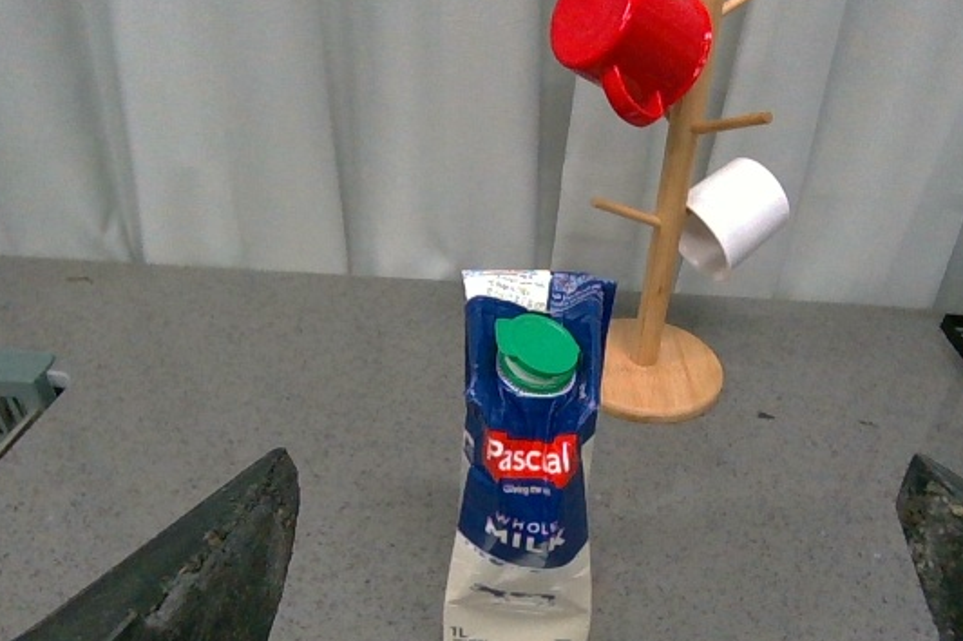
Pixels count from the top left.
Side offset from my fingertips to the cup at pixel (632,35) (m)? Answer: right 0.048
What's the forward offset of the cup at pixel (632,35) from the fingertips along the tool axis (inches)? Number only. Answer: 13.6
